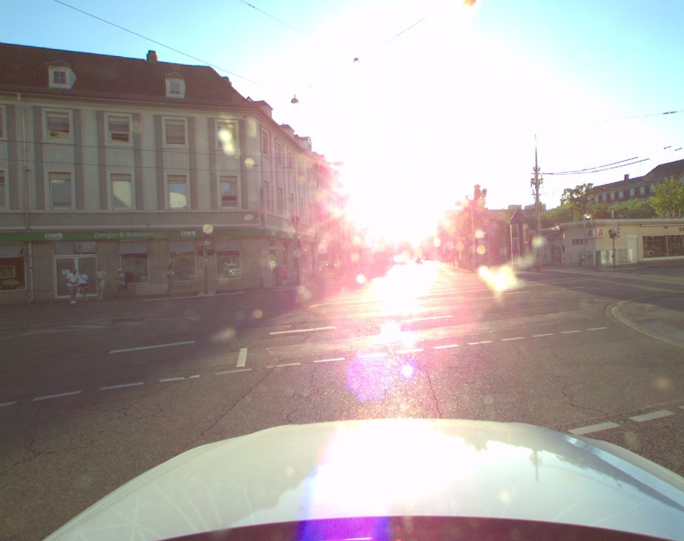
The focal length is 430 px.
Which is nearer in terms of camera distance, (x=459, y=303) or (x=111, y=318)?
(x=459, y=303)

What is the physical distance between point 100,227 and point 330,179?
27970mm

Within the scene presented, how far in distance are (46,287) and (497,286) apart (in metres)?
23.8

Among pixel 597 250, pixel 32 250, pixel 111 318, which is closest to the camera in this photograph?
pixel 111 318

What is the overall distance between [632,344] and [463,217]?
44.2 m

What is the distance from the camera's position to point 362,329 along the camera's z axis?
9.47 m

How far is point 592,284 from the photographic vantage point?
17557mm

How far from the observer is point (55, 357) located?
8.87 meters

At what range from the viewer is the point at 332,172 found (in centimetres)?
5631

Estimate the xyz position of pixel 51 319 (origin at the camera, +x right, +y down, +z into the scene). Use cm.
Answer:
(-939, 155, 1555)

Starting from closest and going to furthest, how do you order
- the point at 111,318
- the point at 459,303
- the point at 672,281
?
the point at 459,303
the point at 111,318
the point at 672,281

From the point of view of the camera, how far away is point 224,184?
2783 cm

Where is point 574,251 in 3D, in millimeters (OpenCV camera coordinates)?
(21310, -1697, 36614)

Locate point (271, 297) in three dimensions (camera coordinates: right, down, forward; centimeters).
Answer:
(-299, 116, 1966)

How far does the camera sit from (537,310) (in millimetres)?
10899

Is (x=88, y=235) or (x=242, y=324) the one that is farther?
(x=88, y=235)

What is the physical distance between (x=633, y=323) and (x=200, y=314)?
39.6 feet

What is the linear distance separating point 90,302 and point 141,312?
384 inches

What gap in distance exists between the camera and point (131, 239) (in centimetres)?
2630

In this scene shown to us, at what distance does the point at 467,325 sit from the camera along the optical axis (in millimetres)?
9113

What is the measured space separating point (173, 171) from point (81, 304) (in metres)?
8.85

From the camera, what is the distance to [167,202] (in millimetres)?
26876

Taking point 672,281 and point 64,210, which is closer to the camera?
point 672,281
